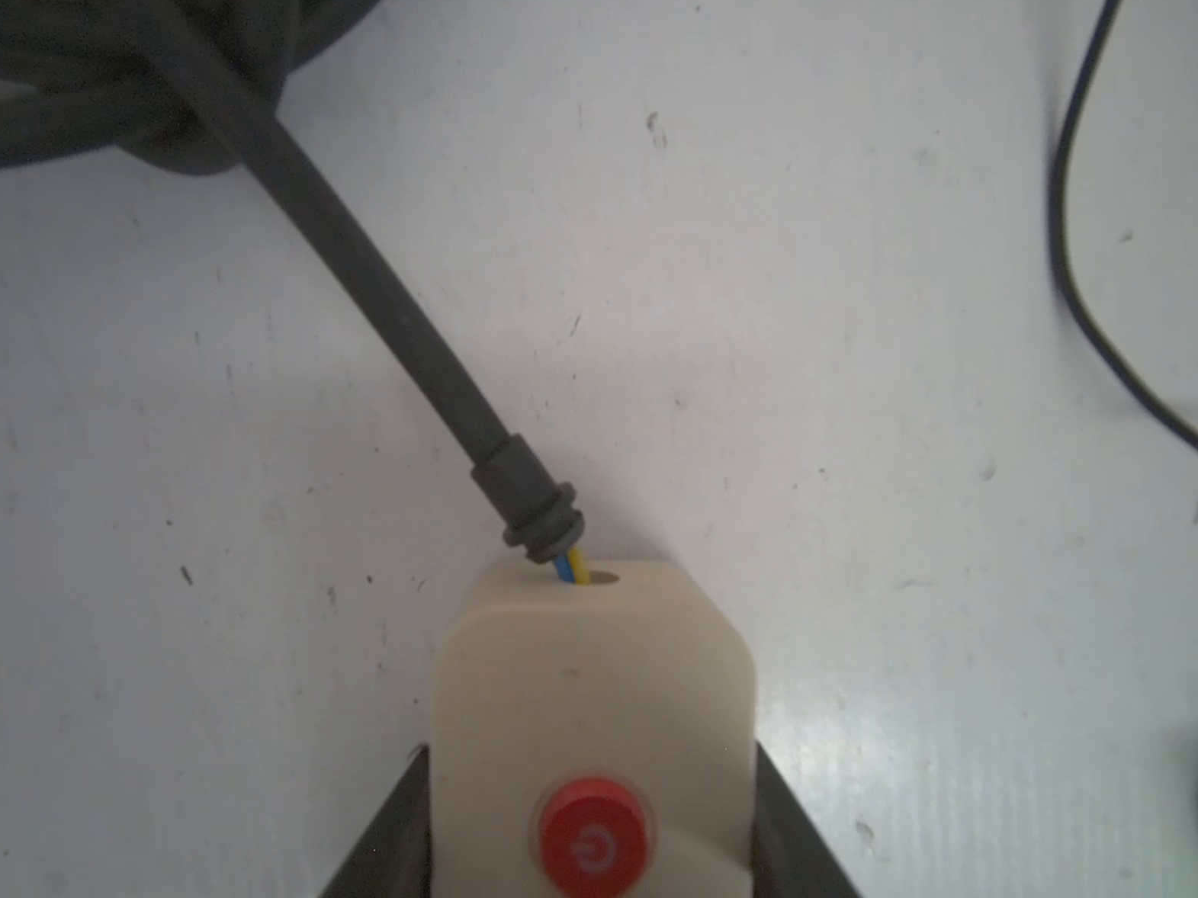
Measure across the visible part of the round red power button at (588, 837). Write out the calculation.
Real size ≈ 1.4 cm
Edge pixels: (540, 837), (649, 837)
Apparent size = 649 − 540 = 109 px
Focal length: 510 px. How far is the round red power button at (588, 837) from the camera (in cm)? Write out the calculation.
Depth = focal length × real size / apparent size = 510 × 1.4 / 109 = 6.6 cm
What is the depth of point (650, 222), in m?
0.100
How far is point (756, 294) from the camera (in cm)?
10.2
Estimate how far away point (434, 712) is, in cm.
6.9
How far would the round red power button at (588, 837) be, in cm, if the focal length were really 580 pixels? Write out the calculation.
Depth = focal length × real size / apparent size = 580 × 1.4 / 109 = 7.4 cm
